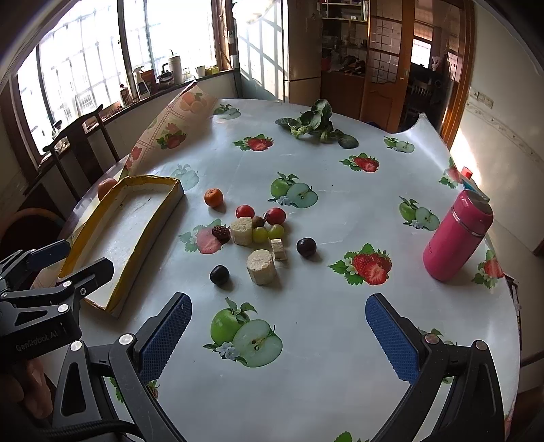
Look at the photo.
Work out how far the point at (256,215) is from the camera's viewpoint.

0.36 m

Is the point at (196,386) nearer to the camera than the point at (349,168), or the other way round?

the point at (196,386)

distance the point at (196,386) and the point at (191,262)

0.18 m

